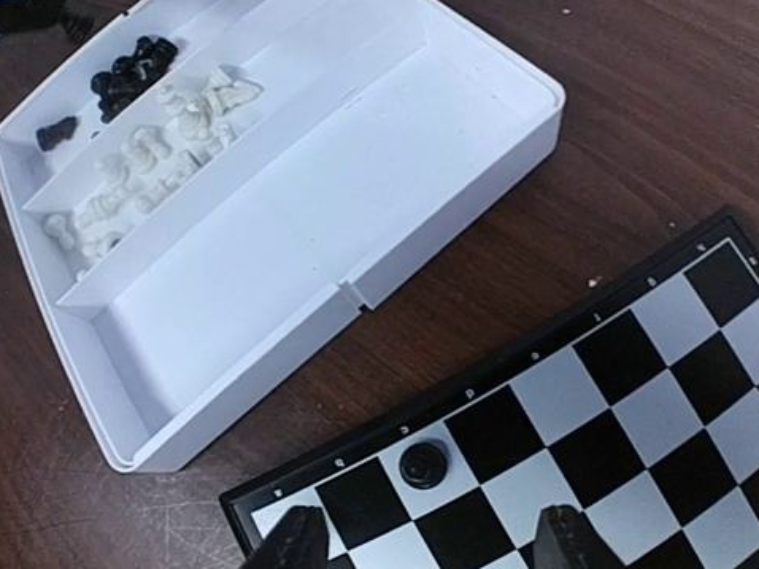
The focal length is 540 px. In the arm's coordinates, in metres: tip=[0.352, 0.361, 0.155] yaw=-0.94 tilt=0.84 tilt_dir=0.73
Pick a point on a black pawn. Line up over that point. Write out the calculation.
Black pawn: at (423, 461)
Spot straight below the gripper: (468, 503)
Offset right in the picture ≈ -0.017 m
Offset up in the picture ≈ 0.017 m
Picture right, in the arm's axes = (cos(yaw), sin(yaw)) = (cos(-0.94), sin(-0.94)) = (0.590, -0.808)
Picture up, in the arm's axes = (-sin(yaw), cos(yaw)) = (0.808, 0.590)
Move = offset right × picture right + offset up × picture up = -0.017 × (0.590, -0.808) + 0.017 × (0.808, 0.590) = (0.004, 0.024) m
Target = tip + move = (0.352, 0.361) + (0.004, 0.024) = (0.356, 0.385) m
Length of the move = √(0.004² + 0.024²) = 0.024 m
Lined up to begin with (within 0.02 m)? 0.024 ≥ 0.02, so no
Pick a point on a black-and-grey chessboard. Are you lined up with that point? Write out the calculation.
Black-and-grey chessboard: at (680, 410)
Spot straight below the gripper: (468, 503)
Offset right in the picture ≈ 0.093 m
Offset up in the picture ≈ 0.031 m
Picture right, in the arm's axes = (cos(yaw), sin(yaw)) = (cos(-0.94), sin(-0.94)) = (0.590, -0.808)
Picture up, in the arm's axes = (-sin(yaw), cos(yaw)) = (0.808, 0.590)
Move = offset right × picture right + offset up × picture up = 0.093 × (0.590, -0.808) + 0.031 × (0.808, 0.590) = (0.080, -0.057) m
Target = tip + move = (0.352, 0.361) + (0.080, -0.057) = (0.432, 0.304) m
Length of the move = √(0.080² + (-0.057)²) = 0.098 m
Lined up (within 0.02 m)? 0.098 ≥ 0.02, so no
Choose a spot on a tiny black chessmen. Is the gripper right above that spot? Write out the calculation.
Tiny black chessmen: at (134, 72)
Spot straight below the gripper: (468, 503)
Offset right in the picture ≈ -0.217 m
Offset up in the picture ≈ 0.260 m
Picture right, in the arm's axes = (cos(yaw), sin(yaw)) = (cos(-0.94), sin(-0.94)) = (0.590, -0.808)
Picture up, in the arm's axes = (-sin(yaw), cos(yaw)) = (0.808, 0.590)
Move = offset right × picture right + offset up × picture up = -0.217 × (0.590, -0.808) + 0.260 × (0.808, 0.590) = (0.082, 0.329) m
Target = tip + move = (0.352, 0.361) + (0.082, 0.329) = (0.434, 0.690) m
Length of the move = √(0.082² + 0.329²) = 0.339 m
Lined up (within 0.02 m)? 0.339 ≥ 0.02, so no
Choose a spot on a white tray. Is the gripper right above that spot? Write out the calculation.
White tray: at (394, 119)
Spot straight below the gripper: (468, 503)
Offset right in the picture ≈ -0.032 m
Offset up in the picture ≈ 0.195 m
Picture right, in the arm's axes = (cos(yaw), sin(yaw)) = (cos(-0.94), sin(-0.94)) = (0.590, -0.808)
Picture up, in the arm's axes = (-sin(yaw), cos(yaw)) = (0.808, 0.590)
Move = offset right × picture right + offset up × picture up = -0.032 × (0.590, -0.808) + 0.195 × (0.808, 0.590) = (0.139, 0.141) m
Target = tip + move = (0.352, 0.361) + (0.139, 0.141) = (0.491, 0.502) m
Length of the move = √(0.139² + 0.141²) = 0.198 m
Lined up (within 0.02 m)? 0.198 ≥ 0.02, so no
